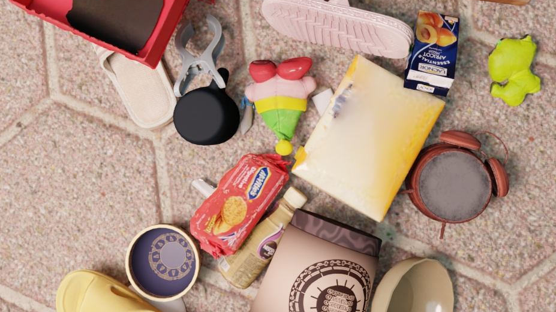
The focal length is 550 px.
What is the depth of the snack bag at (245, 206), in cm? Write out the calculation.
Edges: (276, 153), (204, 251)
Actual size ≈ 17.6 cm
Size in pixels = sqrt((276 - 204)^2 + (251 - 153)^2) = 122 px
Distance from the camera = focal length * actual size / size in pixels = 550 * 17.6 / 122 = 79.3 cm
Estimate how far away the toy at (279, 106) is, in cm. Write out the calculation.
Edges: (285, 59), (285, 156)
Actual size ≈ 14.4 cm
Size in pixels = 156 - 59 = 97 px
Distance from the camera = focal length * actual size / size in pixels = 550 * 14.4 / 97 = 81.6 cm
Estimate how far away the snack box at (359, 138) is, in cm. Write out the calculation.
Edges: (398, 76), (333, 197)
Actual size ≈ 19.7 cm
Size in pixels = sqrt((398 - 333)^2 + (197 - 76)^2) = 137 px
Distance from the camera = focal length * actual size / size in pixels = 550 * 19.7 / 137 = 79.1 cm
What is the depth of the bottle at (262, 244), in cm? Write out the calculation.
Edges: (307, 197), (226, 280)
Actual size ≈ 17.3 cm
Size in pixels = sqrt((307 - 226)^2 + (280 - 197)^2) = 116 px
Distance from the camera = focal length * actual size / size in pixels = 550 * 17.3 / 116 = 82.0 cm
